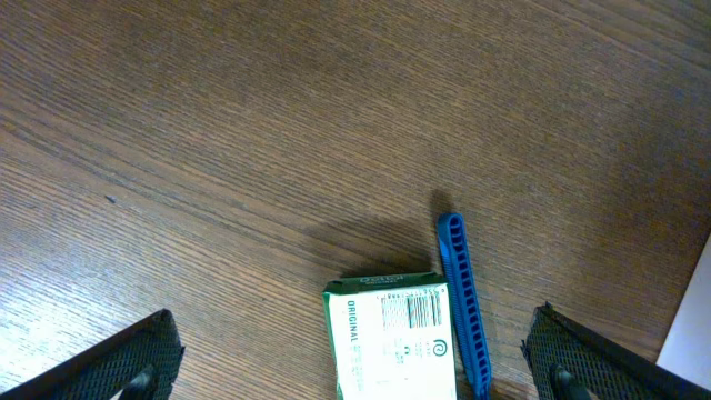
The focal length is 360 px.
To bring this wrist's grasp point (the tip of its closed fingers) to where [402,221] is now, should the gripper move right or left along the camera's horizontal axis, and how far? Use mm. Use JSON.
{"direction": "right", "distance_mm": 24}

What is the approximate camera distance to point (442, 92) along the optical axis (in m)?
0.182

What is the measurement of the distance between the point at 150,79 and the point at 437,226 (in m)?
0.163

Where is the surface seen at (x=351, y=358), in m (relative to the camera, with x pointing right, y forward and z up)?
(-0.002, 0.155, -0.068)

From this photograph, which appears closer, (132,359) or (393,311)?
(132,359)

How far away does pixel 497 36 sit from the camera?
0.598 feet

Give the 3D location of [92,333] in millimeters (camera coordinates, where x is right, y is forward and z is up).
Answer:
(-136, 183, -68)

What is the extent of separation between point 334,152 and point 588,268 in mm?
143

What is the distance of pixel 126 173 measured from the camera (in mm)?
182

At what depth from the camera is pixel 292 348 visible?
18.4cm

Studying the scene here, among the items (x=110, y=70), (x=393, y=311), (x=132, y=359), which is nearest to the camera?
(x=132, y=359)

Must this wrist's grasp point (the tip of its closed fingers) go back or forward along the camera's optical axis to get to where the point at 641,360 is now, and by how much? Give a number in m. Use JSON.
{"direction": "back", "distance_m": 0.030}

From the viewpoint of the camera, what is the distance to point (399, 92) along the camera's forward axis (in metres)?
0.182

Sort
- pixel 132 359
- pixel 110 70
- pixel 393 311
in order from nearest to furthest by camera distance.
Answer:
pixel 132 359, pixel 393 311, pixel 110 70

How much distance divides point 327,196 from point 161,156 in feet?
0.284

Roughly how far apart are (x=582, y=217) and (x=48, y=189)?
0.274m

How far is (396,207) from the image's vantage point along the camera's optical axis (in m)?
0.183

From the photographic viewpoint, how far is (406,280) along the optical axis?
6.56 inches

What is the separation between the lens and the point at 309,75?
18.2 centimetres

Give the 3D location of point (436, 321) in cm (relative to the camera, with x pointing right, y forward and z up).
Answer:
(3.4, 15.6, -5.2)

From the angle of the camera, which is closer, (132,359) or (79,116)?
(132,359)

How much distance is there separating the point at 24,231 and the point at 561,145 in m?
0.278

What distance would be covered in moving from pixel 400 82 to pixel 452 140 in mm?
39

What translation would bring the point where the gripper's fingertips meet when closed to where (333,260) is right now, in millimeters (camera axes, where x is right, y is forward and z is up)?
(-11, 88, 3)

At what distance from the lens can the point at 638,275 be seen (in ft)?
0.603

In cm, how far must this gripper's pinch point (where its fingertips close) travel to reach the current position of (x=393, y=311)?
6.4
